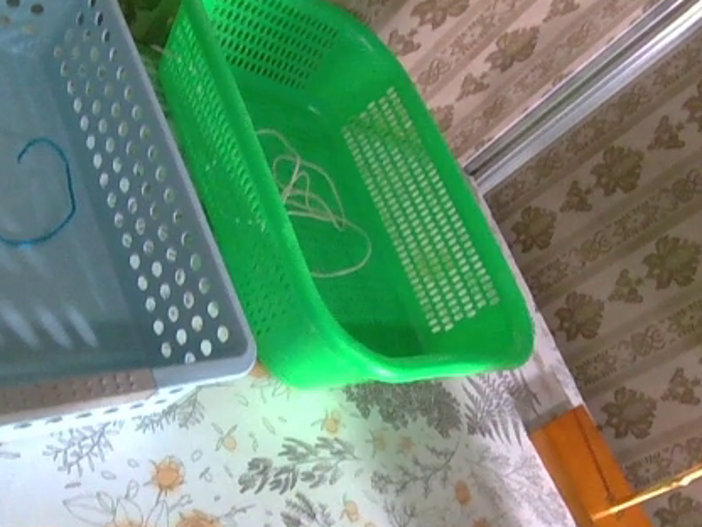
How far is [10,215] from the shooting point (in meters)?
0.385

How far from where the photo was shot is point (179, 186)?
1.241ft

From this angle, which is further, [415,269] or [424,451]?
[415,269]

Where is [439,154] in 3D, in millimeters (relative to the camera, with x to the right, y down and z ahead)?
(84, -102, 625)

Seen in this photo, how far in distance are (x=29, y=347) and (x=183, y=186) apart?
4.62 inches

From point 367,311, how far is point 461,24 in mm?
352

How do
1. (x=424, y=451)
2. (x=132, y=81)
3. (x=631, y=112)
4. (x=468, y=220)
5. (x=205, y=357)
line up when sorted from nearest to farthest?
(x=205, y=357)
(x=132, y=81)
(x=424, y=451)
(x=468, y=220)
(x=631, y=112)

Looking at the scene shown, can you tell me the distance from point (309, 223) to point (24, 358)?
282 millimetres

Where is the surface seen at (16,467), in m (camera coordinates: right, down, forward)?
(-0.159, 0.097, 0.312)

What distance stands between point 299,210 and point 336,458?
0.222 meters

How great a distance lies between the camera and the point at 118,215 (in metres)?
0.413

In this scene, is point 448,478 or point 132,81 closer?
point 132,81

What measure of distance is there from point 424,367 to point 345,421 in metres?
0.100

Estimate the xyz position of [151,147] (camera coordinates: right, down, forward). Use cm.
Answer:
(-11.6, -6.6, 39.4)

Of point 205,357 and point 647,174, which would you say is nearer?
point 205,357

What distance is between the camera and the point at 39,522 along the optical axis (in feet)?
0.994

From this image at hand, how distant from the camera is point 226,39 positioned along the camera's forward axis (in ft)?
1.941

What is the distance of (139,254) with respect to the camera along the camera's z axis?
1.306 feet

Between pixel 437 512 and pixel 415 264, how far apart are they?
0.751 ft

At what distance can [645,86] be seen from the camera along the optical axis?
2.732ft

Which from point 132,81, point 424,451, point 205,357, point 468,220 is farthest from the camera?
point 468,220

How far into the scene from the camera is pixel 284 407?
0.446m

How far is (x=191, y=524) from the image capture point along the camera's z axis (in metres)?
0.353
